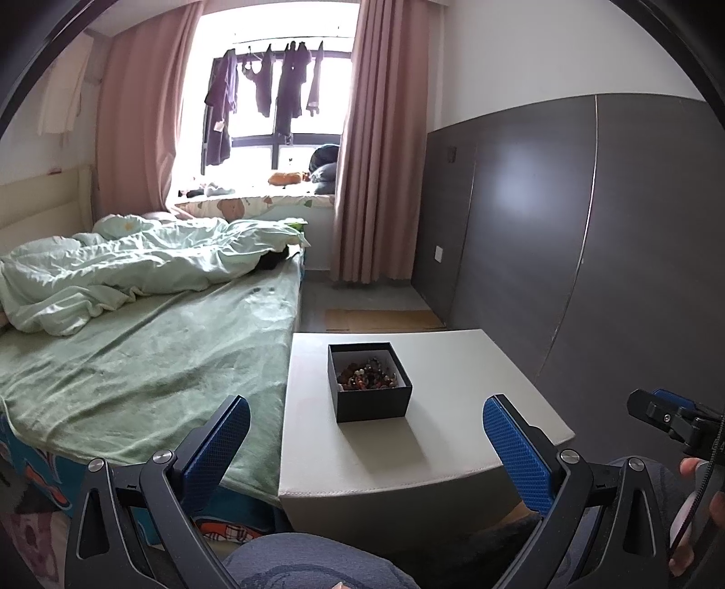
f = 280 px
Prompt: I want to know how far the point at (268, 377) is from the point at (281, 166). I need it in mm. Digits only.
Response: 2626

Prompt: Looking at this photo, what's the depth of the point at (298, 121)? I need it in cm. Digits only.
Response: 216.4

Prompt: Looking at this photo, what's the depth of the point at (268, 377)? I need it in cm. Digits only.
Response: 44.1

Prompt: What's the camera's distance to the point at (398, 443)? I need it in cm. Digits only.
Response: 33.8

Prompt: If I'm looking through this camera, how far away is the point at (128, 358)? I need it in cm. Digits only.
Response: 40.4

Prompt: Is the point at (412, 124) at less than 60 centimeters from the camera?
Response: No

